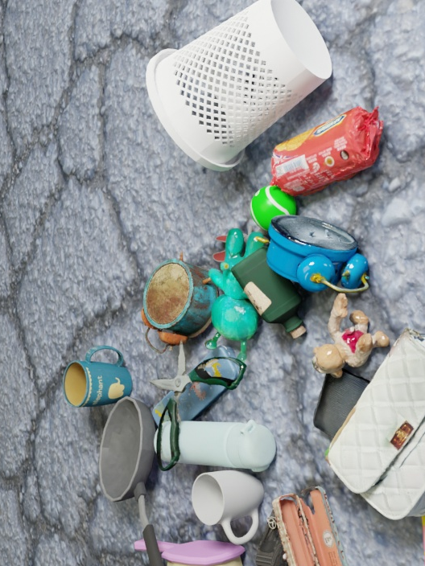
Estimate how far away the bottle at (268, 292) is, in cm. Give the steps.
Edge pixels: (246, 254), (301, 335)
Actual size across the view: about 13.5 cm
Size in pixels = sqrt((301 - 246)^2 + (335 - 254)^2) = 98 px
Focal length: about 740 px
Distance = focal length * actual size / size in pixels = 740 * 13.5 / 98 = 101.9 cm
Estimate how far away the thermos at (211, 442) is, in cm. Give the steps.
Edge pixels: (161, 445), (275, 445)
Actual size across the view: about 17.1 cm
Size in pixels = 275 - 161 = 114 px
Distance = focal length * actual size / size in pixels = 740 * 17.1 / 114 = 111.0 cm
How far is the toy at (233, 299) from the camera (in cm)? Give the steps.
Edge pixels: (241, 230), (238, 359)
Actual size across the view: about 19.0 cm
Size in pixels = sqrt((241 - 238)^2 + (359 - 230)^2) = 129 px
Distance = focal length * actual size / size in pixels = 740 * 19.0 / 129 = 109.0 cm
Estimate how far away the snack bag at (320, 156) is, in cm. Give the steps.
Edge pixels: (270, 182), (382, 128)
Actual size across the view: about 16.5 cm
Size in pixels = sqrt((382 - 270)^2 + (182 - 128)^2) = 124 px
Distance = focal length * actual size / size in pixels = 740 * 16.5 / 124 = 98.5 cm
